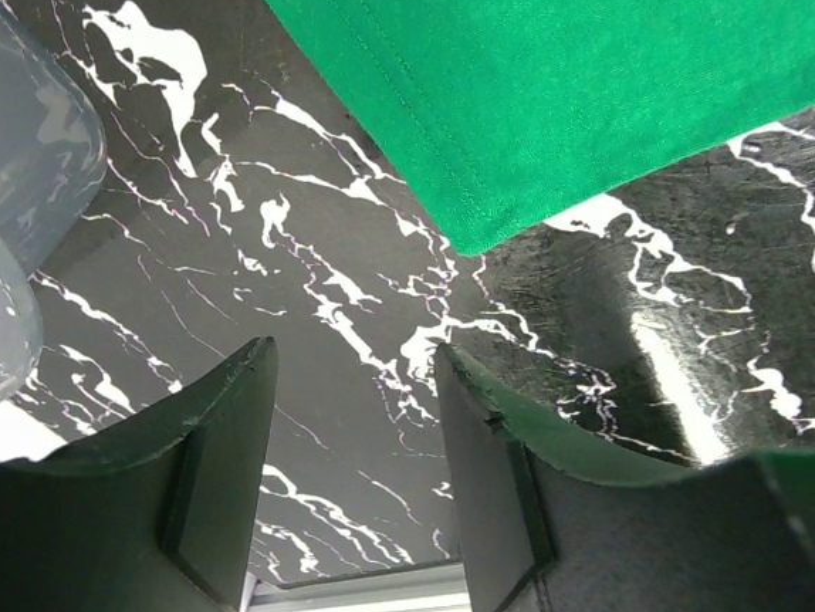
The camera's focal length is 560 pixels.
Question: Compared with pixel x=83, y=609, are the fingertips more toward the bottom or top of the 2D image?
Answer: The fingertips are nearer the top of the 2D image than pixel x=83, y=609.

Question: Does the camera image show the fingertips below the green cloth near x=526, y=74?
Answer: Yes.

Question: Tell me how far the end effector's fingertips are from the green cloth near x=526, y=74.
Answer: Measured at the fingertips, my distance to the green cloth near x=526, y=74 is 8.9 cm.

